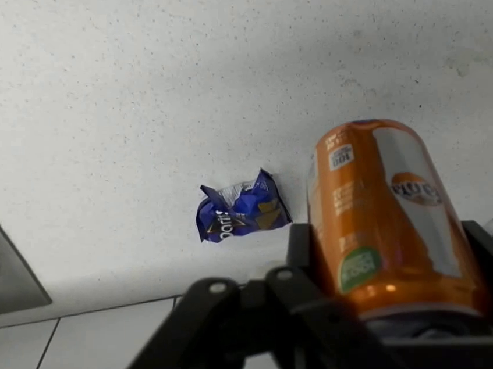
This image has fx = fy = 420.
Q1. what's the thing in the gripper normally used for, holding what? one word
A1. Drink

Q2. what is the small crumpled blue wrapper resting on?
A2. It's lying on a flat, off-white speckled surface.

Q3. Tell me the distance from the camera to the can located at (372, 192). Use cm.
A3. Around 14.4 cm.

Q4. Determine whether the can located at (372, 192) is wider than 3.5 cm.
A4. Yes.

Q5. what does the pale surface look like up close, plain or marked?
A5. It's off-white with lots of small dark specks scattered over it.

